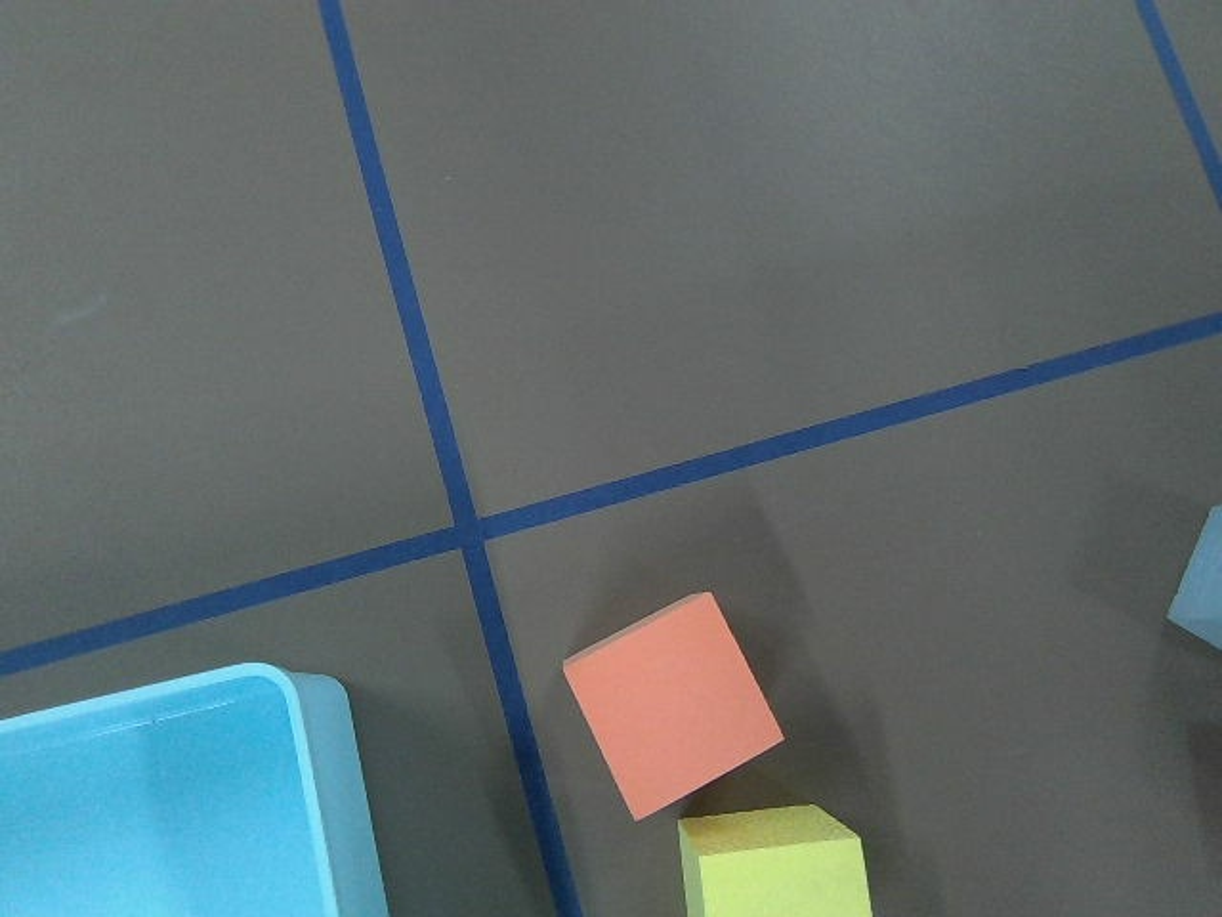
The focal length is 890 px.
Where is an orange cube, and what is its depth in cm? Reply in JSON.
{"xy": [669, 692], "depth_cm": 32.7}
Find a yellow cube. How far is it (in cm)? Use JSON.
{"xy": [791, 860], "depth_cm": 32.0}
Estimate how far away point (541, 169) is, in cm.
41.9
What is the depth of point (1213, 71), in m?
0.448
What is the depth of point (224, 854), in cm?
36.2
